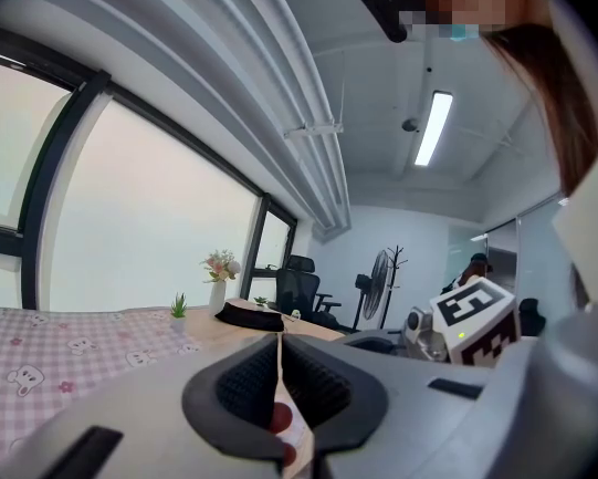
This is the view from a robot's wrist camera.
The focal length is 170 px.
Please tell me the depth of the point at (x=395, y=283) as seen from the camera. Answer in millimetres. 2822 millimeters.
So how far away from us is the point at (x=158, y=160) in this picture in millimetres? 791 millimeters.
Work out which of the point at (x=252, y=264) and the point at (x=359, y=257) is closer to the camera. The point at (x=252, y=264).
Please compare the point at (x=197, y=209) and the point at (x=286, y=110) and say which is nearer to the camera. The point at (x=286, y=110).
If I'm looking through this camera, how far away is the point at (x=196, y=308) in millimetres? 731 millimeters.
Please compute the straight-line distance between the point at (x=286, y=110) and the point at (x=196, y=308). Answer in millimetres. 1292 millimeters.
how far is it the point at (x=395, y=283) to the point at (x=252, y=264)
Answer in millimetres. 2578 millimeters.
